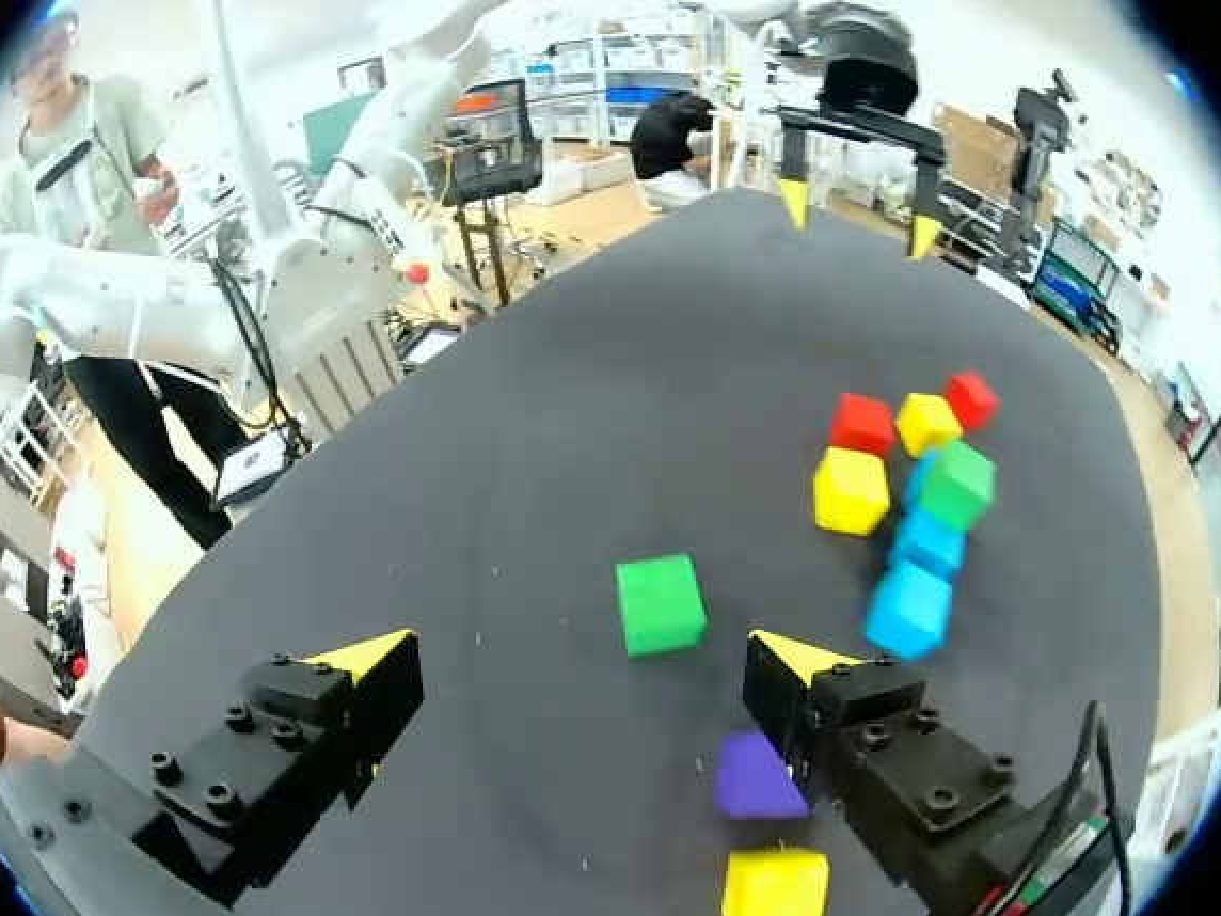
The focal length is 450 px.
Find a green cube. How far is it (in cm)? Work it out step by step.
Position in the image: (658, 590)
Edge pixels: (622, 611), (702, 598)
Size in pixels = √((702 − 622)² + (611 − 598)²) = 81 px
Actual size ≈ 3.1 cm
Depth = focal length × actual size / size in pixels = 450 × 3.1 / 81 = 17.2 cm
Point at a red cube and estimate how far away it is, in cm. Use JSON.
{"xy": [863, 425], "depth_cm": 22.1}
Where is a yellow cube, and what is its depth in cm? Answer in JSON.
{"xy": [848, 483], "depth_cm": 19.7}
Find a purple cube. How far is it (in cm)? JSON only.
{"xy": [758, 788], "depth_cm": 12.1}
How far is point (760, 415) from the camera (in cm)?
26.7
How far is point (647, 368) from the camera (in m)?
0.298
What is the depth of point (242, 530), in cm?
23.0
